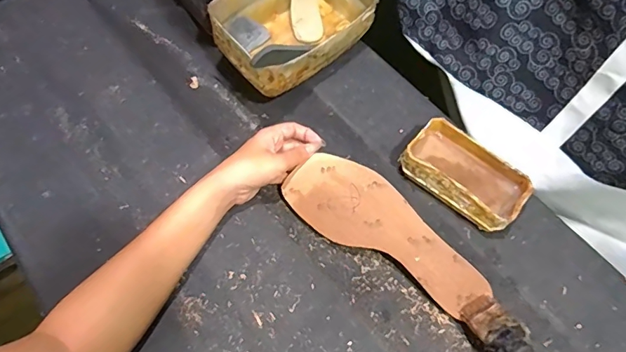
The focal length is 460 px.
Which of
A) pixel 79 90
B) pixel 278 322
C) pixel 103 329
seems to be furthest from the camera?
pixel 79 90

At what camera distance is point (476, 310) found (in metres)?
0.45

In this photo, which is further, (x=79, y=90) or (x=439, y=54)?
(x=439, y=54)

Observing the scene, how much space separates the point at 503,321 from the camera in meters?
0.42

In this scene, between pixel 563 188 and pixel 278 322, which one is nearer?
pixel 278 322

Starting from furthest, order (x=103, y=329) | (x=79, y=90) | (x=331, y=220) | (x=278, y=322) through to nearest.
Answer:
(x=79, y=90), (x=331, y=220), (x=278, y=322), (x=103, y=329)

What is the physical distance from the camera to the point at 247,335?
0.43m

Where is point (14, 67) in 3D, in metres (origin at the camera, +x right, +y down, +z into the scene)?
(-0.356, -0.129, 0.546)

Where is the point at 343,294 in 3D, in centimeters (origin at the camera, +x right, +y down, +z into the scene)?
(3.0, 11.7, 45.3)

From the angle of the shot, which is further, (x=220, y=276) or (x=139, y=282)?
(x=220, y=276)

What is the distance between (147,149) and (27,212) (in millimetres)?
132

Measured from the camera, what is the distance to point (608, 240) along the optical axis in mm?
647

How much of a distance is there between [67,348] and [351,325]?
0.794ft

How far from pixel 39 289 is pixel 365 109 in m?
0.39

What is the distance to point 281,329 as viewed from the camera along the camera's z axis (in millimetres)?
431

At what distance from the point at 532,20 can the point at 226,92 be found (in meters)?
0.38

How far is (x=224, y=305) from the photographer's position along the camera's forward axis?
1.440 feet

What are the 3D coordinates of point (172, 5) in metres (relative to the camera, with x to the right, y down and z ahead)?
(-0.193, -0.234, 0.629)

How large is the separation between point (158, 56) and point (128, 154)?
14.2 cm

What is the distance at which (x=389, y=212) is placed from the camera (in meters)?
0.47

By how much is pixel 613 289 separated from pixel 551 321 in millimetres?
75

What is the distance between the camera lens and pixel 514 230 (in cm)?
48.1

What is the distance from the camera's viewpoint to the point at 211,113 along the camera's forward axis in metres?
0.56
